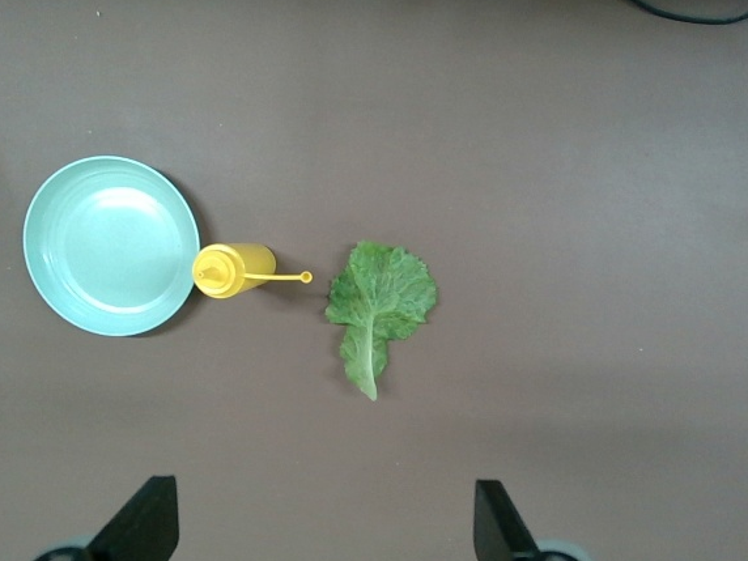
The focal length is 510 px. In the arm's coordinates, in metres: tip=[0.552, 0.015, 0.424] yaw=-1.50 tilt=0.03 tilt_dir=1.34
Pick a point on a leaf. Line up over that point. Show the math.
Leaf: at (382, 294)
Where the gripper would land: (362, 321)
Error right in the picture ≈ 0.022 m
Error up in the picture ≈ 0.030 m
Picture right, in the arm's axes = (cos(yaw), sin(yaw)) = (cos(-1.50), sin(-1.50)) = (0.071, -0.997)
Picture up, in the arm's axes = (-sin(yaw), cos(yaw)) = (0.997, 0.071)
Move = error right × picture right + error up × picture up = 0.022 × (0.071, -0.997) + 0.030 × (0.997, 0.071) = (0.031, -0.020) m
Goal = tip + move = (0.552, 0.015) + (0.031, -0.020) = (0.583, -0.005) m
Length of the move = √(0.031² + (-0.020)²) = 0.037 m
Lined up to begin with (within 0.02 m)? 0.037 ≥ 0.02, so no
